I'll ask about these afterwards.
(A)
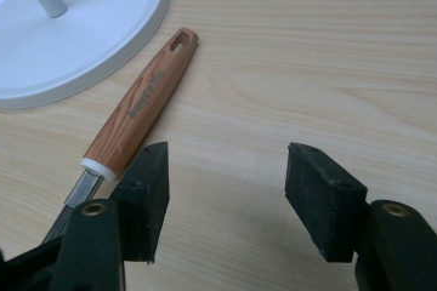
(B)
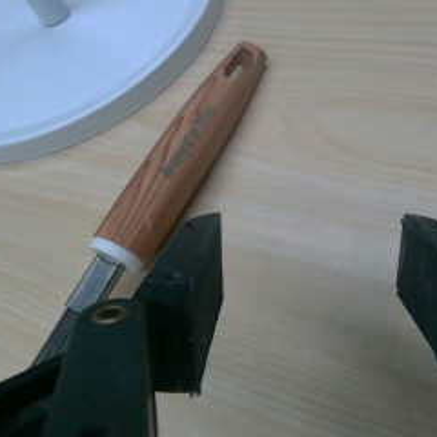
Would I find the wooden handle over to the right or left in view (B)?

Left.

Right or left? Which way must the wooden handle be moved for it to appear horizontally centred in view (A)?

Right.

